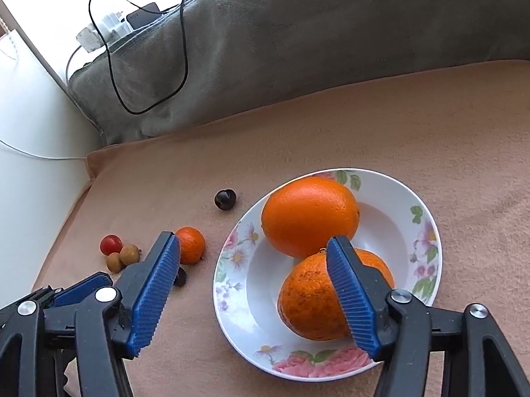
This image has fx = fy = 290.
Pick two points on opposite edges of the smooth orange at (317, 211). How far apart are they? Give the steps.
Physical size ≈ 7.4 cm
Edge pixels: (265, 234), (353, 196)
Size in pixels = √((353 − 265)² + (234 − 196)²) = 96 px
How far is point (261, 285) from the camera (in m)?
0.230
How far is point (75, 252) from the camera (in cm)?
42.1
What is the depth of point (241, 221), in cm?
26.4
